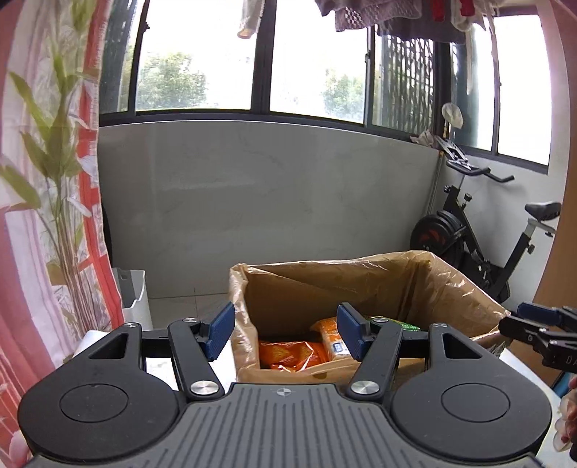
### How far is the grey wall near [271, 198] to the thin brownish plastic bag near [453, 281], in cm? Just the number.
126.1

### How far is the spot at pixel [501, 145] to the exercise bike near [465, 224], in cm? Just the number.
72.9

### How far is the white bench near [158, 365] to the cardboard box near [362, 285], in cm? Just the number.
36.6

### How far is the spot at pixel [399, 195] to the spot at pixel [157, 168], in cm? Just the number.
155.4

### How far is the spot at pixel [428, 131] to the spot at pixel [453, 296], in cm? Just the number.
192.1

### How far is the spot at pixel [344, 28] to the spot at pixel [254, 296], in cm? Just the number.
139.6

